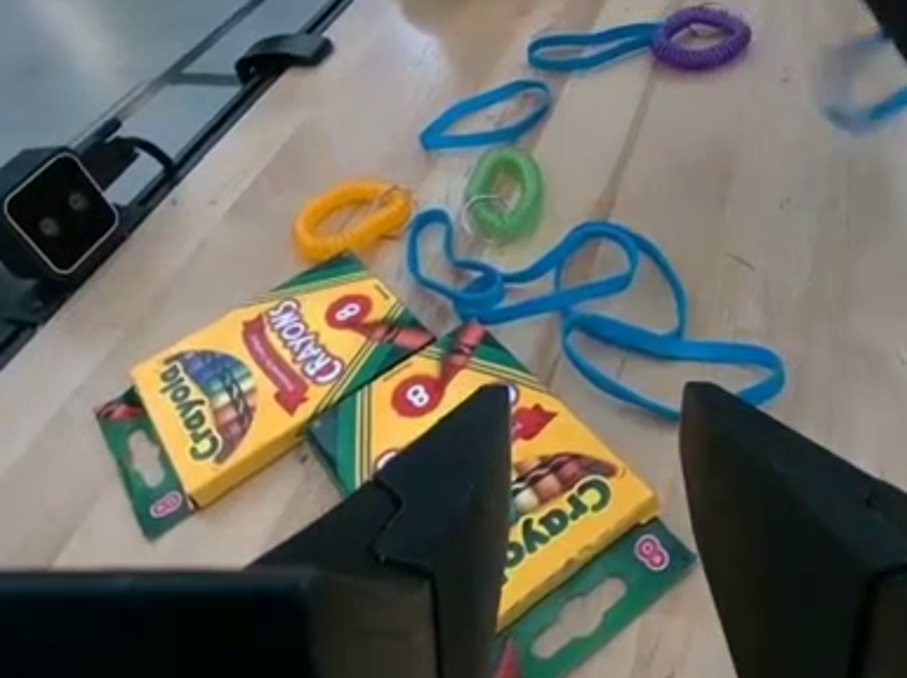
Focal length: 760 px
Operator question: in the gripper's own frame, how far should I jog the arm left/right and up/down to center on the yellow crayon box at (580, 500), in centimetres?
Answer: Right: 0.7 cm / down: 8.1 cm.
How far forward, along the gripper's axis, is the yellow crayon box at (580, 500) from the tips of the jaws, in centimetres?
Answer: Approx. 9.0 cm.
